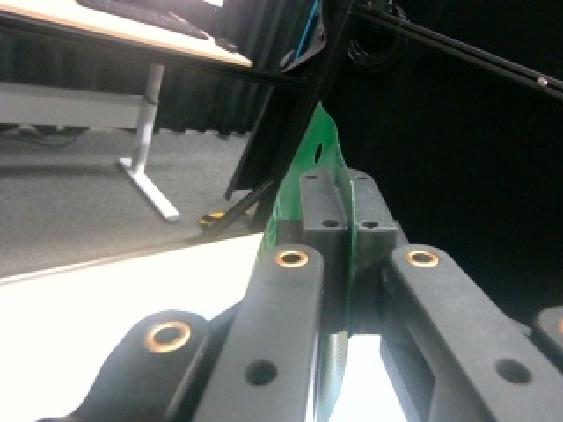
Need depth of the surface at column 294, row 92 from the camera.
I'd estimate 143.9cm.
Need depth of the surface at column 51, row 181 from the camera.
I'd estimate 172.0cm.
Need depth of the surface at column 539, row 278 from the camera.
I'd estimate 97.9cm.
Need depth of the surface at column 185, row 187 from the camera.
I'd estimate 207.3cm.
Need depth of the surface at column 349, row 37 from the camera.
I'd estimate 133.2cm.
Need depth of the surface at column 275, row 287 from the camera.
I'd estimate 6.8cm.
